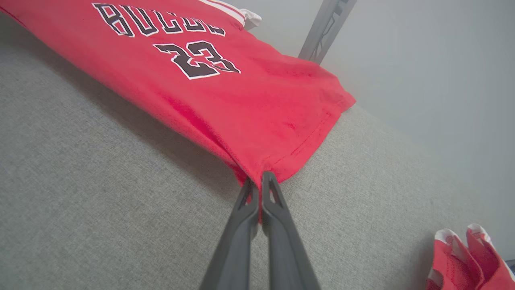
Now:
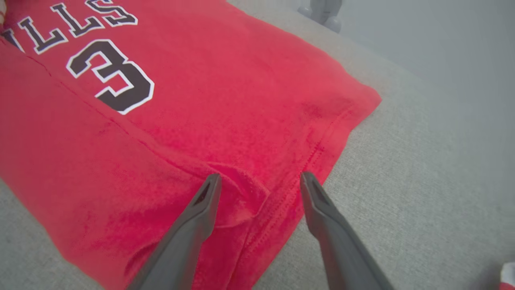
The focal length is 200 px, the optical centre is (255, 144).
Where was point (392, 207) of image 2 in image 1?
[366, 192]
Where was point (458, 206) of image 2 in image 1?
[406, 197]
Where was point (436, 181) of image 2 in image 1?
[391, 180]
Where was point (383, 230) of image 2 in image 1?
[361, 205]
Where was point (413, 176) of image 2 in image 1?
[376, 175]
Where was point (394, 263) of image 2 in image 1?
[370, 225]
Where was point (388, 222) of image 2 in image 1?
[363, 200]
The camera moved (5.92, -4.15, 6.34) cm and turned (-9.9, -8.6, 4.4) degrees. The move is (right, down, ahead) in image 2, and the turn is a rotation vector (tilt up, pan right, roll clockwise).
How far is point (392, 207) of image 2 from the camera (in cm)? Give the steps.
Match in image 1: (366, 192)
Lens distortion: small
Corrected for the turn = (366, 192) rotated by (9.9, 8.6, -4.4) degrees = (408, 149)
Shift in y = 149 - 207 = -58 px
Pixels from centre = 149 - 144 = 5 px
Depth = (focal length × move down - pixels from centre × move ahead) / shift = (200 × (-4.15) - 5 × 6.34) / (-58) = (-830 - 31.7) / (-58) = -861.7 / (-58) = 14.9 cm
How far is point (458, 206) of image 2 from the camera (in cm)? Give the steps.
Match in image 1: (406, 197)
Lens distortion: too large to triangulate
Depth by eye ≈ 15.8 cm
